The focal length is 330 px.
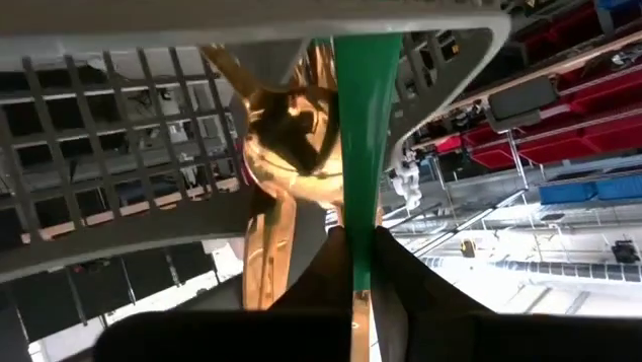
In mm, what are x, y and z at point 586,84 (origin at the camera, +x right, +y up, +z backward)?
(2245, 812, -2717)

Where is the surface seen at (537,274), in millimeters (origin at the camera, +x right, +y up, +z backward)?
(2567, -1107, -3820)

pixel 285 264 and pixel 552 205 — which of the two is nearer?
pixel 285 264

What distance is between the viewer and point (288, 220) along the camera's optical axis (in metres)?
0.125

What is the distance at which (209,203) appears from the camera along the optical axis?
126 millimetres

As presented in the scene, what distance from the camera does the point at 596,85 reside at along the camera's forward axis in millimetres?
2678

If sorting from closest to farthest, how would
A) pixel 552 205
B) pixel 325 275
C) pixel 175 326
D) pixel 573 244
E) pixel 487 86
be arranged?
pixel 175 326, pixel 325 275, pixel 487 86, pixel 552 205, pixel 573 244

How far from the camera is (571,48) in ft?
8.755

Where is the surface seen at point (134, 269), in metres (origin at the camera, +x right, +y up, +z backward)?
(-1.900, -0.896, -3.312)

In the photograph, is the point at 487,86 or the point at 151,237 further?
the point at 487,86

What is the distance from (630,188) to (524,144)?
35.70 inches

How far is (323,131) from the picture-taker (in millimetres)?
107

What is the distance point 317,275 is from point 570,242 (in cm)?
484.2

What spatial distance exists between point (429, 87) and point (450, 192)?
186.90 inches

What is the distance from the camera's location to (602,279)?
336.8cm

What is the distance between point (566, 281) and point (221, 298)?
4.631 m

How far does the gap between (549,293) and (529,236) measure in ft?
2.326

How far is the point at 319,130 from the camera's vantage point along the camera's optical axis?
0.107 meters

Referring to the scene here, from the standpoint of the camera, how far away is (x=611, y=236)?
356.8 centimetres

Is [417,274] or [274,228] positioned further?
[274,228]

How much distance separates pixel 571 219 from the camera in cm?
379.2

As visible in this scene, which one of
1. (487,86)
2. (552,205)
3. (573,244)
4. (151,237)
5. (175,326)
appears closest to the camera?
(175,326)

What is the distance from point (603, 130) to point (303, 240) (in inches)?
144.40
